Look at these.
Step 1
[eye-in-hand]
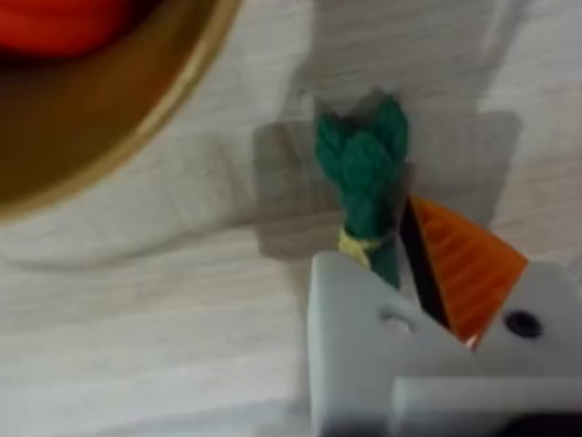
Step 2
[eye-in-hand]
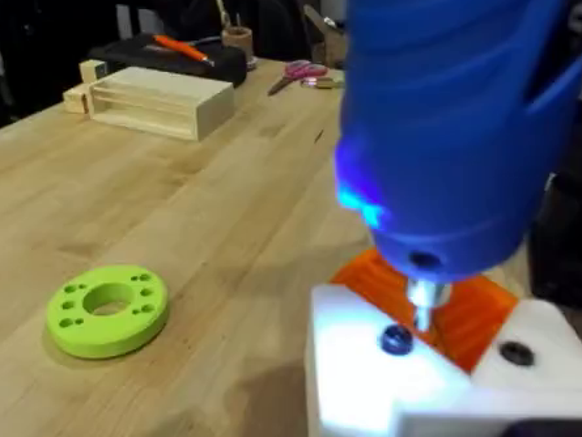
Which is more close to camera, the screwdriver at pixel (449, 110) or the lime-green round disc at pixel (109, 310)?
the screwdriver

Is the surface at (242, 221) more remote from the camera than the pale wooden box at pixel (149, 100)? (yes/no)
no

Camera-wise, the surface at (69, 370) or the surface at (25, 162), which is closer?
the surface at (69, 370)

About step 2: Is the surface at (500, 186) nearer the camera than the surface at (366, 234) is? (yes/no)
yes

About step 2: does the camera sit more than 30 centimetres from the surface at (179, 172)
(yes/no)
yes

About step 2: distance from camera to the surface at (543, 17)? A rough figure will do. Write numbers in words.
nine centimetres

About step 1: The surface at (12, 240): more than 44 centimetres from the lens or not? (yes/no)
no

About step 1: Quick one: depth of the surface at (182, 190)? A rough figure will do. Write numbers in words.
nineteen centimetres

